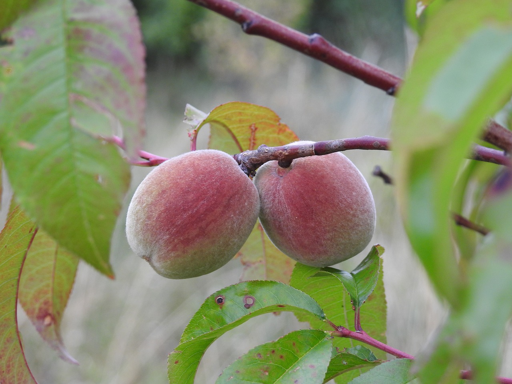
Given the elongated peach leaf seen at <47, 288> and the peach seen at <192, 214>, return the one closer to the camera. the peach
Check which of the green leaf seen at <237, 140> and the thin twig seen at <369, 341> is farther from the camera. the green leaf
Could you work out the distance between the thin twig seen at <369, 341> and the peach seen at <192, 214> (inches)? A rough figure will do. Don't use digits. three inches
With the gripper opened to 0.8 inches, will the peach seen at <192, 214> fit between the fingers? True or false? false
